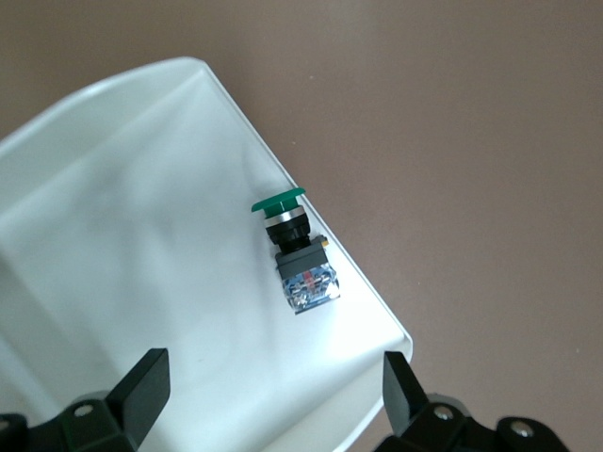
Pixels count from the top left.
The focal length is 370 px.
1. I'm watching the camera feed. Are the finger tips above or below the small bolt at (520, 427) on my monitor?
Above.
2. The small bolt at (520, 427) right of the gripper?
Yes.
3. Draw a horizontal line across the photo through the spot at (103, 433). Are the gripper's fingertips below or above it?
Above.
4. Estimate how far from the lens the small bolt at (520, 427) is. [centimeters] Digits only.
9.5
